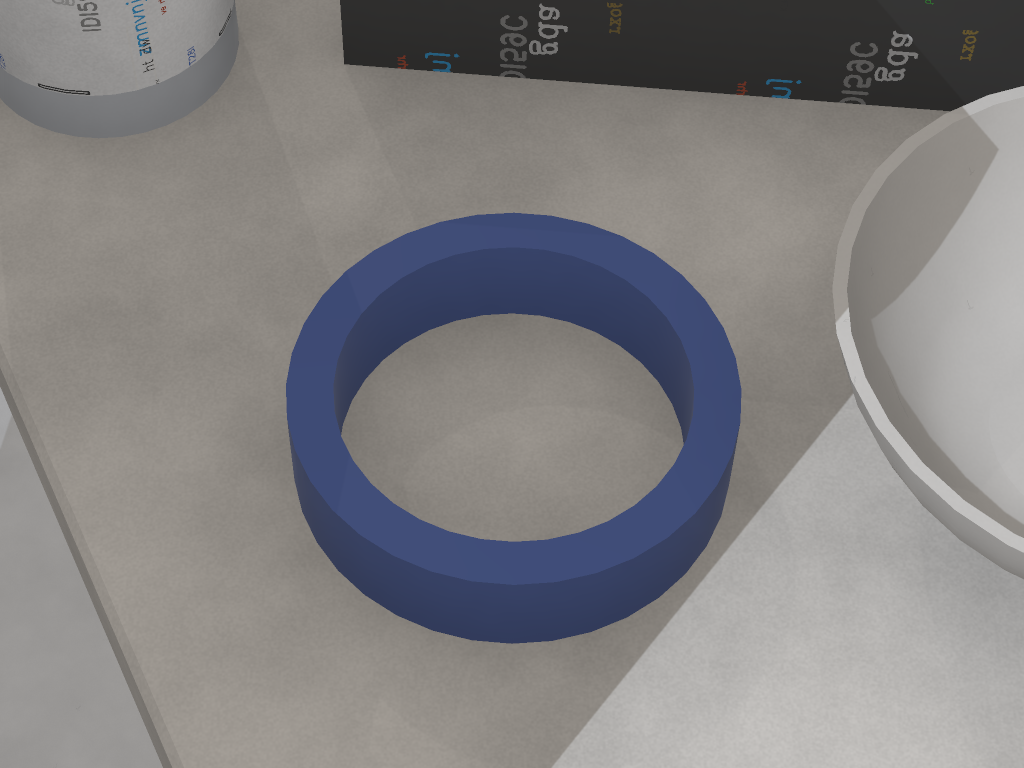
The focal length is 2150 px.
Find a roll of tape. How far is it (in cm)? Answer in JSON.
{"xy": [526, 283], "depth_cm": 48.5}
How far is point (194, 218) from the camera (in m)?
0.510
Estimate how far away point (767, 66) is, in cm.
52.6
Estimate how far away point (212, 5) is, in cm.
51.3
